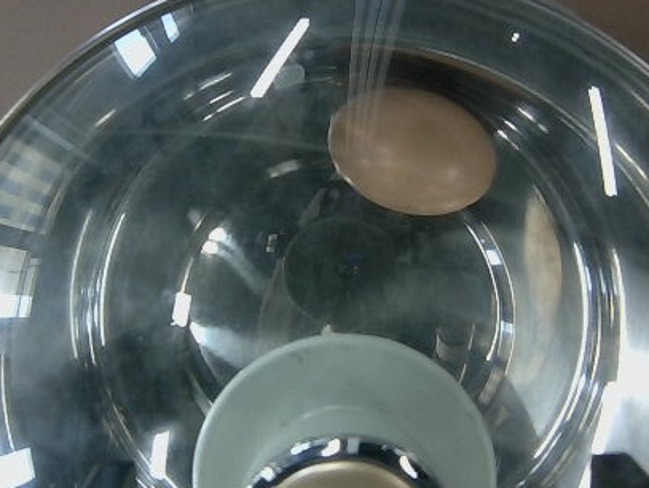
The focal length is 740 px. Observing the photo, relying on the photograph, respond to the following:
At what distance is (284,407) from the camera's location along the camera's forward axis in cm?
15.8

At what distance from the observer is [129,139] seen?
0.226 meters

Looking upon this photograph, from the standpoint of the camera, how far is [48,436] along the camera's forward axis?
233 millimetres

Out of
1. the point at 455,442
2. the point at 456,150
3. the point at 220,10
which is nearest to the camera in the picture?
the point at 455,442

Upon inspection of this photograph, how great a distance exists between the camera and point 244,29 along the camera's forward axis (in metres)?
0.205

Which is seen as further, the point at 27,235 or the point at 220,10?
the point at 27,235

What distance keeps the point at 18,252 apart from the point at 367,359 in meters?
0.116

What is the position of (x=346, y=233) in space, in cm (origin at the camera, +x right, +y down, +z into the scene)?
(0.9, -0.4, 28.7)

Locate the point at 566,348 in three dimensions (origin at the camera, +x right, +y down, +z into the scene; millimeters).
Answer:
(85, 36, 264)

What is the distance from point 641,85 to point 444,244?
11.0 cm

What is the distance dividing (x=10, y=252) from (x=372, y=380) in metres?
0.119

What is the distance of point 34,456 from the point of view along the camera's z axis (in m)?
0.229

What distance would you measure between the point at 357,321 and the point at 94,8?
0.569 feet

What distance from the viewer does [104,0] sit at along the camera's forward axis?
0.309 metres

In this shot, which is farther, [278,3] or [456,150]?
[456,150]

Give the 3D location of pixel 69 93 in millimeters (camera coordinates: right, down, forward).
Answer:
(-71, -42, 200)

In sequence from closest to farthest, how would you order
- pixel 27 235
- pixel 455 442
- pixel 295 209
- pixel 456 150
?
pixel 455 442
pixel 27 235
pixel 456 150
pixel 295 209

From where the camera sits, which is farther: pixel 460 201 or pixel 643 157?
pixel 460 201

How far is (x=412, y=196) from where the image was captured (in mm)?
253

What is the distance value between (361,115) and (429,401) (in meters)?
0.108

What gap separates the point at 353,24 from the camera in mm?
207

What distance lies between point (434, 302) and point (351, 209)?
4.9cm

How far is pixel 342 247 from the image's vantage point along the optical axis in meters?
0.289
